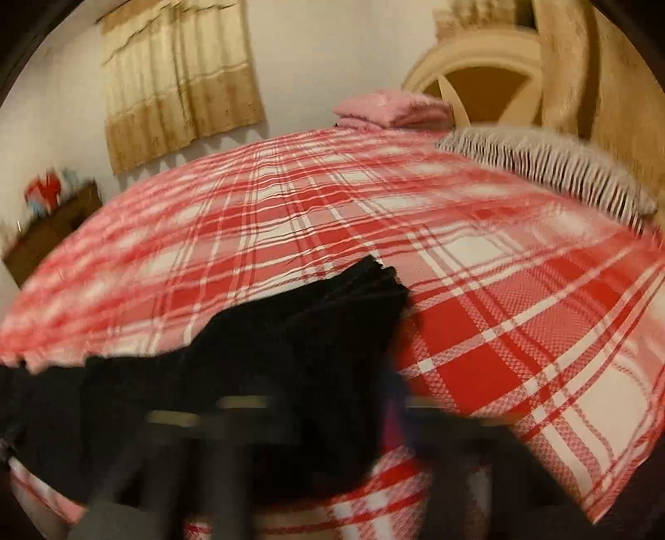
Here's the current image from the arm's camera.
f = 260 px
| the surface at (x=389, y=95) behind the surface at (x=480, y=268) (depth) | 67.5 cm |
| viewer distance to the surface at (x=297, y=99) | 169.1 cm |
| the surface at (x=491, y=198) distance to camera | 30.5 cm |
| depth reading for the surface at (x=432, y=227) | 25.5 cm |
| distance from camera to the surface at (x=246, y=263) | 24.8 cm |
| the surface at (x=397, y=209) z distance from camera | 29.7 cm |
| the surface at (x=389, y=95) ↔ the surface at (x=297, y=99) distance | 122.2 cm |
